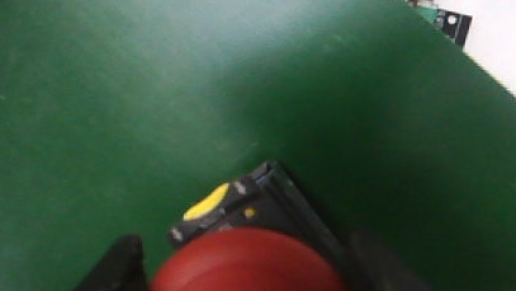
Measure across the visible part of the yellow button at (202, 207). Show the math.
Physical size ~ 1.2 cm
Edge pixels: (185, 220), (227, 189)
Apparent size = sqrt((227 - 185)**2 + (220 - 189)**2) = 52 px
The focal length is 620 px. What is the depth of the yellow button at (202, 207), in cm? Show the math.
Depth = focal length * physical size / apparent size = 620 * 1.2 / 52 = 14.3 cm
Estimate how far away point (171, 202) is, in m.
0.176
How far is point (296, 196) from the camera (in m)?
0.148
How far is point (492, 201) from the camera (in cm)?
16.8
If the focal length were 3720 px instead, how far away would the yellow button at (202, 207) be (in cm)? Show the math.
Depth = focal length * physical size / apparent size = 3720 * 1.2 / 52 = 85.8 cm
